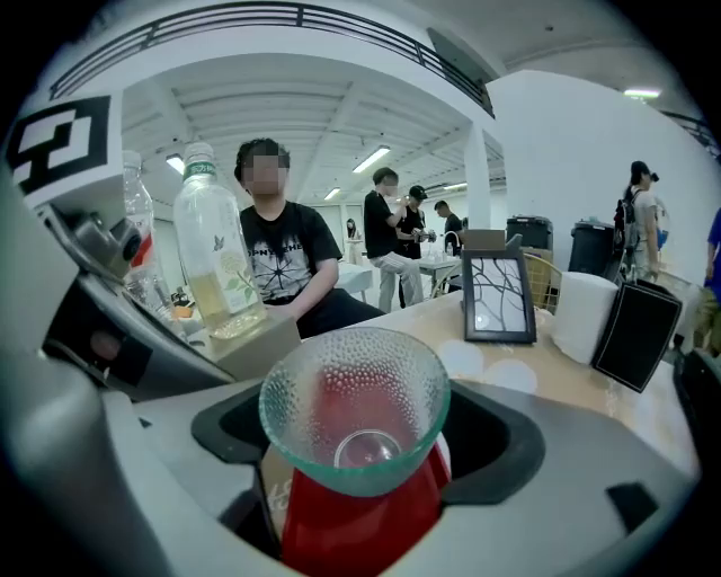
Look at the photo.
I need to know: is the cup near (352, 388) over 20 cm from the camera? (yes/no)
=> no
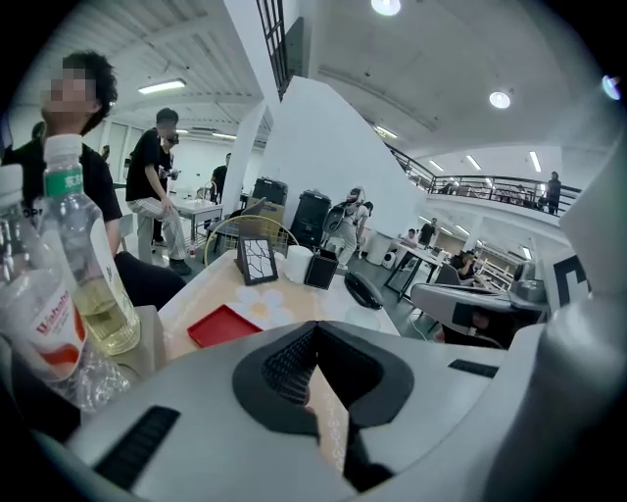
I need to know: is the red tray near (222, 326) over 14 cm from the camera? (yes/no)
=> yes
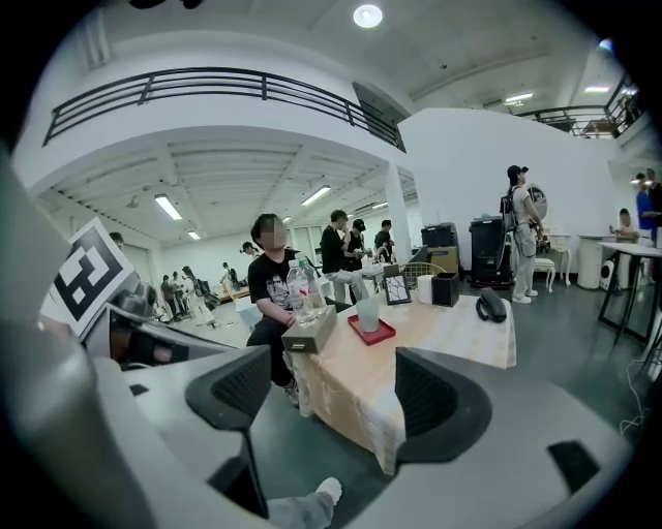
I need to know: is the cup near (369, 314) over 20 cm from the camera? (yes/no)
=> yes
